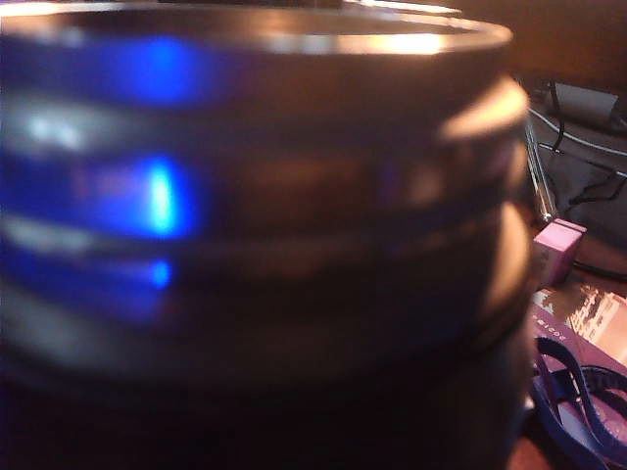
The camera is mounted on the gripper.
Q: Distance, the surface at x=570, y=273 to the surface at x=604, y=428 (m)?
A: about 0.183 metres
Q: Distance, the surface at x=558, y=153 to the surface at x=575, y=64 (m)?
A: about 0.292 metres
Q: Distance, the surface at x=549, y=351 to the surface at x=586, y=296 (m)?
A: about 0.100 metres
